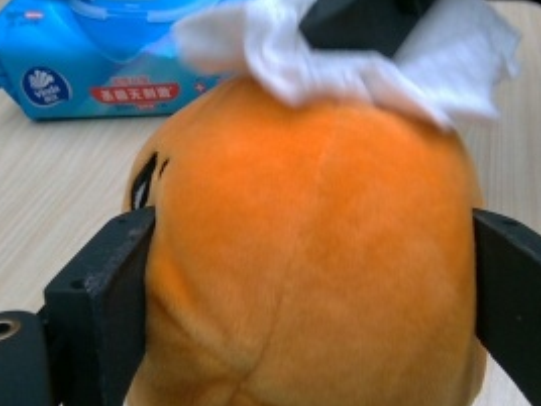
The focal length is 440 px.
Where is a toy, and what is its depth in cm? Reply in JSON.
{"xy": [307, 243], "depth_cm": 7.1}
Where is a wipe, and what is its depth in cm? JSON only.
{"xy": [449, 53], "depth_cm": 9.9}
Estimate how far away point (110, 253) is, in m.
0.072
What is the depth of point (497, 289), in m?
0.080
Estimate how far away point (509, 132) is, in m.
0.261
